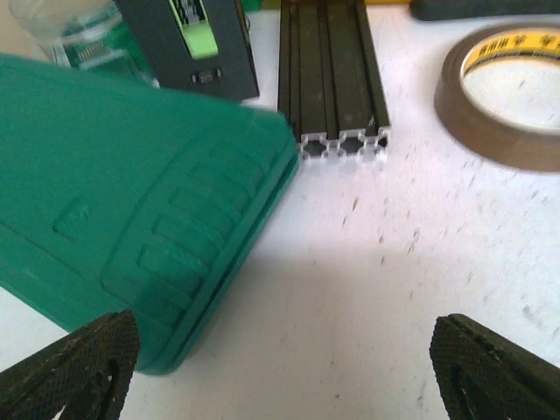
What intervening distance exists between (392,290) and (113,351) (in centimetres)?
11.3

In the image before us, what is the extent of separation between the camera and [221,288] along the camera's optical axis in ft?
0.48

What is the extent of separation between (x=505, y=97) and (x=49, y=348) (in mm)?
237

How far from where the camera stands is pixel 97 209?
14.1 centimetres

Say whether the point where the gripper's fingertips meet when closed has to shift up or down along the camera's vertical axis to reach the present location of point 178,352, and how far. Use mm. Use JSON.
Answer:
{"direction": "down", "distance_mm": 20}

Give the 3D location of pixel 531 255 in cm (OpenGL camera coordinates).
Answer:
(10.9, -1.8, -14.9)

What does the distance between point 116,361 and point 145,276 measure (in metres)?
0.04

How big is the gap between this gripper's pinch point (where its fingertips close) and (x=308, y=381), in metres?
0.06

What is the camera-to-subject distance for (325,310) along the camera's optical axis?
0.15 m

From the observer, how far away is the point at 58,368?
0.209 feet

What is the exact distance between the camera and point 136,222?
5.27 inches

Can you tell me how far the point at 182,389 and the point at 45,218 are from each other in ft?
0.31

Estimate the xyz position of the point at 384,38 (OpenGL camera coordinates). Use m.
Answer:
(0.071, 0.125, -0.241)

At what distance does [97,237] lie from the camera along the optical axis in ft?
0.44

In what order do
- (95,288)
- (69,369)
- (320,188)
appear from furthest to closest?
(320,188) → (95,288) → (69,369)

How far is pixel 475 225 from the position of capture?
16.0cm

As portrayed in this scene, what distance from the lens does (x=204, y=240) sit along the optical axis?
13.3cm

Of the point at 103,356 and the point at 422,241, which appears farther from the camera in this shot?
the point at 422,241

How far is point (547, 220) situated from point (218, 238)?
15.0cm

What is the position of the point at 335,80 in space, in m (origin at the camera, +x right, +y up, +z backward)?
(0.029, 0.077, -0.197)

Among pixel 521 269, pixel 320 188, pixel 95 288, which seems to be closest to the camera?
pixel 95 288

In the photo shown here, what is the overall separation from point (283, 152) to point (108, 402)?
0.11 metres

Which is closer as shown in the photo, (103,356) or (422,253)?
(103,356)

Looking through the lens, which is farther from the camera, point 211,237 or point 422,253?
point 422,253

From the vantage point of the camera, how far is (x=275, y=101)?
0.23 metres

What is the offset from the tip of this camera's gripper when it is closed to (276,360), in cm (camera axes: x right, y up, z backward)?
(-0.4, -2.8, -4.9)

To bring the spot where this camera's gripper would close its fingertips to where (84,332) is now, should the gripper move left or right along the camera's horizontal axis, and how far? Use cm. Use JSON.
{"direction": "left", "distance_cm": 4.6}
